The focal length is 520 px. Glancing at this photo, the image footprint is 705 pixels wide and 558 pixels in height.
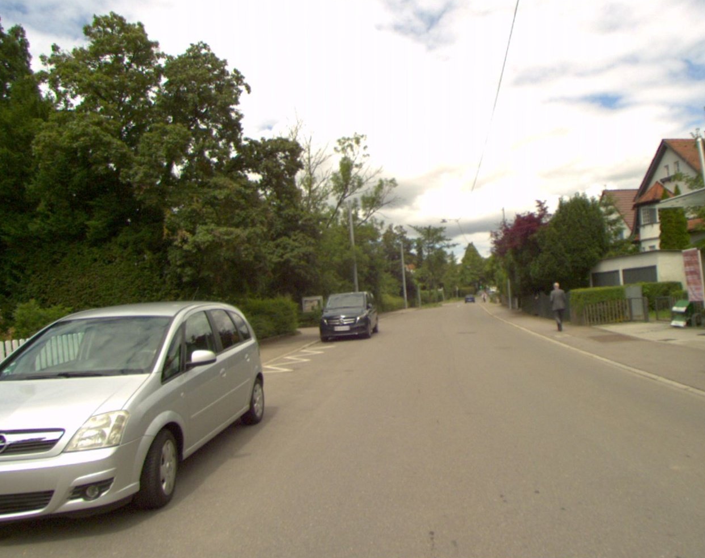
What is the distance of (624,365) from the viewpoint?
10360 millimetres

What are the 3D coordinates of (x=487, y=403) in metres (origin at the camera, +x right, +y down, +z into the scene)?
(2.09, 1.91, 7.67)

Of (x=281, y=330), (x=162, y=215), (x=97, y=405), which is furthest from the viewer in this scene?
(x=281, y=330)

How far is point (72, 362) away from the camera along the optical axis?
558 centimetres

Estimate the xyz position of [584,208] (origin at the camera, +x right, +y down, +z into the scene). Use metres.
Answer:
(12.05, -3.59, 25.82)

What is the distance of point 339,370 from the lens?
12.1 meters

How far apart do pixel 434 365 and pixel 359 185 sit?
30.2 meters

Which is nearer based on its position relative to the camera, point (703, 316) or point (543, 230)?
point (703, 316)

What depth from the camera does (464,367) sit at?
11439mm

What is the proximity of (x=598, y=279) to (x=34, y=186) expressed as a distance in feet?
80.8

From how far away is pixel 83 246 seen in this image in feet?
58.0

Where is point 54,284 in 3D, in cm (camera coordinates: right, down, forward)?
(-955, 24, 1775)

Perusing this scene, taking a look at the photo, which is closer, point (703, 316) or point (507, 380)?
point (507, 380)

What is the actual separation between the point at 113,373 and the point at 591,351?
11.3 meters

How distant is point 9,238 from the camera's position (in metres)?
18.1

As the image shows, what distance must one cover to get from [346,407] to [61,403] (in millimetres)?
4571

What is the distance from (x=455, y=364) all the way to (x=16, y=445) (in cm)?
968

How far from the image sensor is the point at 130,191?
65.2 ft

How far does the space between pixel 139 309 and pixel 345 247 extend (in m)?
22.1

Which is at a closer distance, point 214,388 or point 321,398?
point 214,388

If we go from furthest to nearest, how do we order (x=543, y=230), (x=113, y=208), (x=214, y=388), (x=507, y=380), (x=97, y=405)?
(x=543, y=230)
(x=113, y=208)
(x=507, y=380)
(x=214, y=388)
(x=97, y=405)

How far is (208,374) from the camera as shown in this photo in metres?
4.80

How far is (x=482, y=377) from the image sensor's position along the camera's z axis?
33.1 feet
